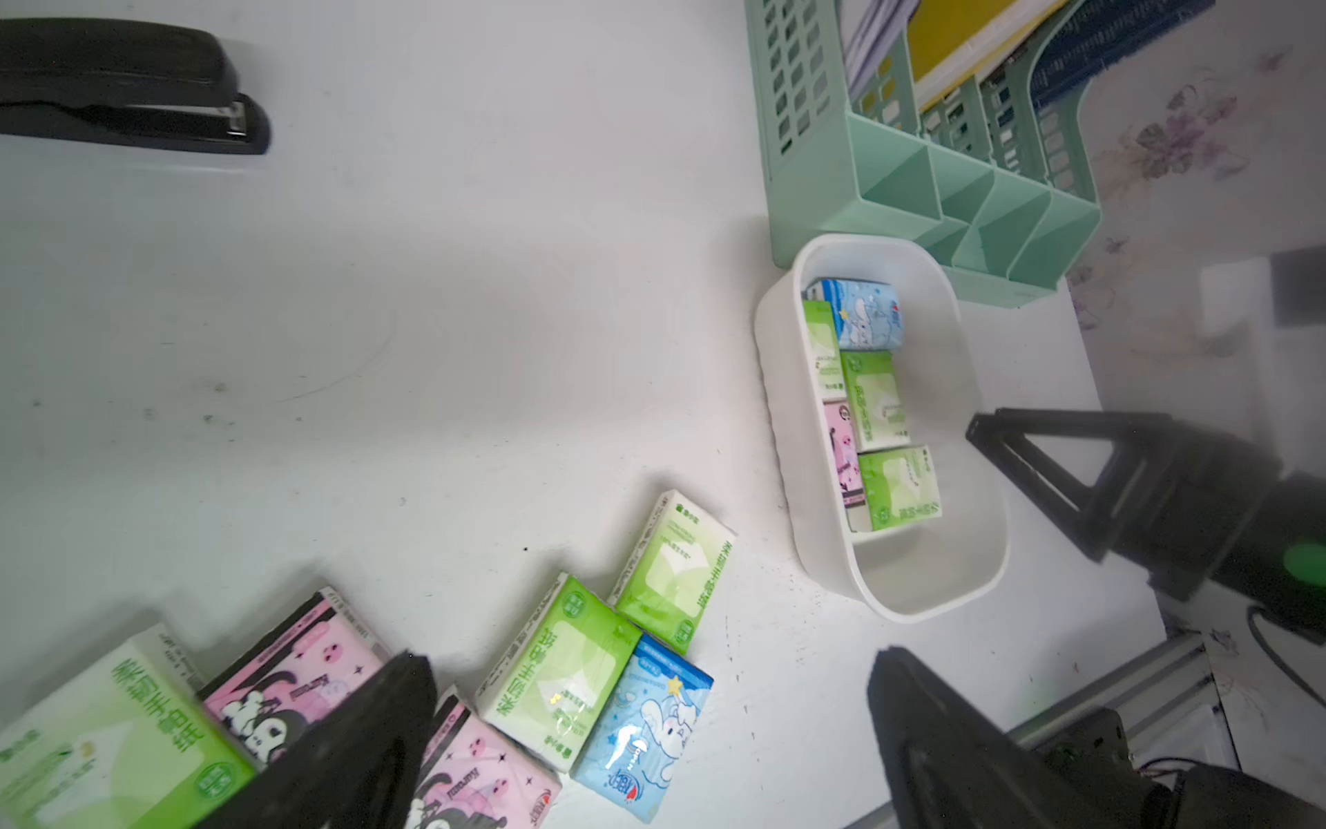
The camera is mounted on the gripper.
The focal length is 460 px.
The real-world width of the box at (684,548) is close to 5.4 cm.
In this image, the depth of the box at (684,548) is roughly 27.6 cm.
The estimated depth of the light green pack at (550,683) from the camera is 23.5 cm.
